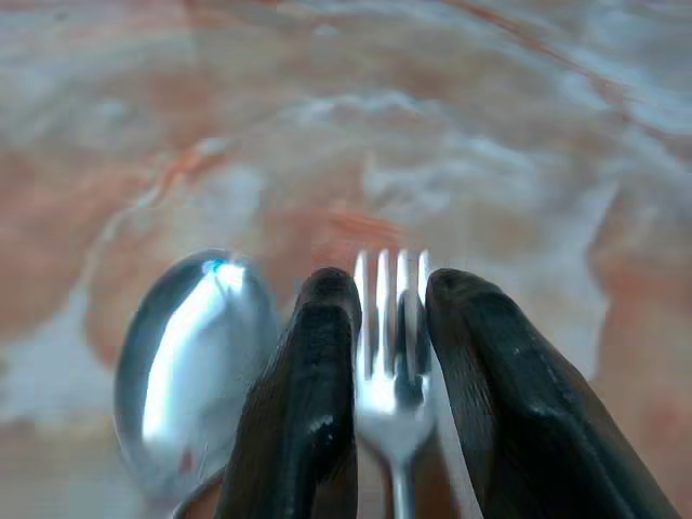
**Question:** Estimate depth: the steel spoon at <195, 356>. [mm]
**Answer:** approximately 118mm

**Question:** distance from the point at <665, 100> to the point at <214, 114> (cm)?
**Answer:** approximately 25cm

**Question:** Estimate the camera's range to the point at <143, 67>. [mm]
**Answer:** approximately 244mm

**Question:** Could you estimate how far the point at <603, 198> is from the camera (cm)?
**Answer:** approximately 18cm

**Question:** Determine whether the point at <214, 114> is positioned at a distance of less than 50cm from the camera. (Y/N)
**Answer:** Y

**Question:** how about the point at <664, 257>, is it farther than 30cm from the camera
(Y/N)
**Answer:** N

